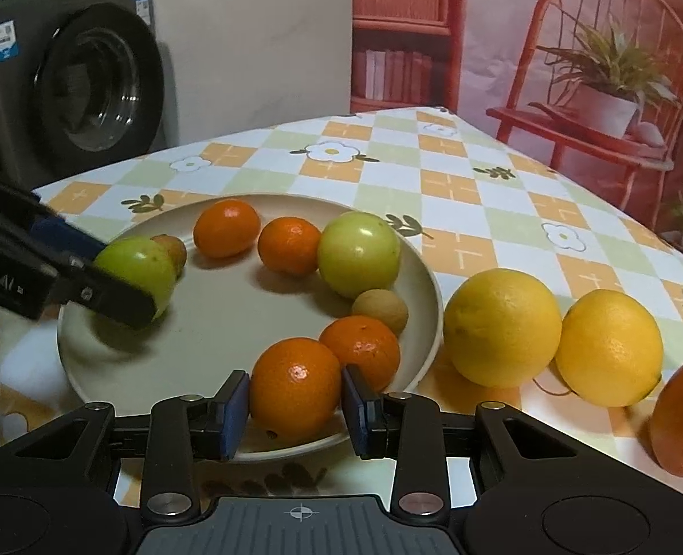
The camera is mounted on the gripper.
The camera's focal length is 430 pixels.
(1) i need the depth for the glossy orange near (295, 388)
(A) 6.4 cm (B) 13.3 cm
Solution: B
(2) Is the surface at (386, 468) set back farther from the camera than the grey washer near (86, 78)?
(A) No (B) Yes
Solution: A
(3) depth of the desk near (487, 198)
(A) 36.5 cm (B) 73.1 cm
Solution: A
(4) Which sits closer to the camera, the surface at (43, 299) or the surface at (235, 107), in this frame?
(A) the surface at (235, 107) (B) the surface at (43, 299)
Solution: B
